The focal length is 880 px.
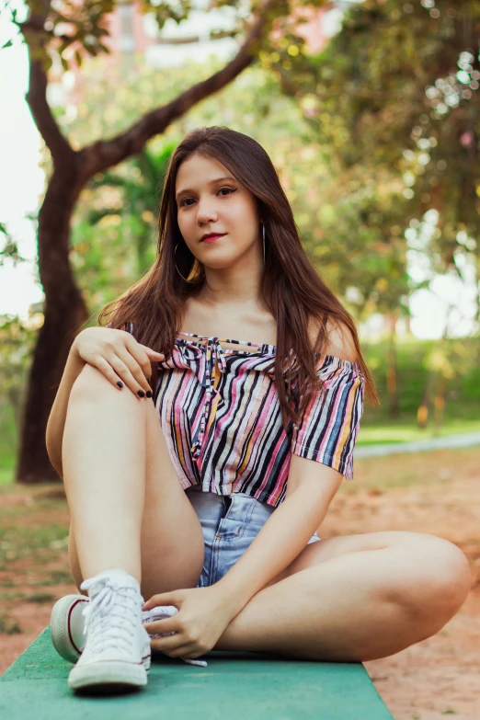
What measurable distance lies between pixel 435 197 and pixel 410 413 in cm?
1451

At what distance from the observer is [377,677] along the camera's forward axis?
335 cm

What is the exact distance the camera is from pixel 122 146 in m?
8.87

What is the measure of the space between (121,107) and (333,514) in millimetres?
16637

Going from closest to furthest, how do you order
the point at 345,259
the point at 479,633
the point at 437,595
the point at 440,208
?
1. the point at 437,595
2. the point at 479,633
3. the point at 440,208
4. the point at 345,259

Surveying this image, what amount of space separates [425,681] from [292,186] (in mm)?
17062

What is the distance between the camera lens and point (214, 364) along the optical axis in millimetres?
2301

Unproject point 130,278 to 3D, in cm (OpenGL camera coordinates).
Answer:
(-198, 148, -1585)

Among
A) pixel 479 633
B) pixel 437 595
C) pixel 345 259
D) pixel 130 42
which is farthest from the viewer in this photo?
pixel 130 42

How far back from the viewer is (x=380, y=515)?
7496 mm

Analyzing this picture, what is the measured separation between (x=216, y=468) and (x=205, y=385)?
0.71 feet

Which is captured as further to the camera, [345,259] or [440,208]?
[345,259]

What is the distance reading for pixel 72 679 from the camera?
1.56 metres

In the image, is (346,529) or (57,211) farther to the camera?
(57,211)

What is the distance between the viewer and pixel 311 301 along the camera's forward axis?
245cm

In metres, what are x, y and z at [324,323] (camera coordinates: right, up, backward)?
(0.23, 0.10, -2.38)

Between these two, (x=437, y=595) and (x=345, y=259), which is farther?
(x=345, y=259)

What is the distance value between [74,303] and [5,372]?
383 cm

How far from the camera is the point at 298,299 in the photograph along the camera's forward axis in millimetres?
2438

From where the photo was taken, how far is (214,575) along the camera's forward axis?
2.18m

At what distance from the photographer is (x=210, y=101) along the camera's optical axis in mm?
22406

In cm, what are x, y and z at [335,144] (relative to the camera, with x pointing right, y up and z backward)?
(121, 274, -1120)

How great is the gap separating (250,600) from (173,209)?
115cm
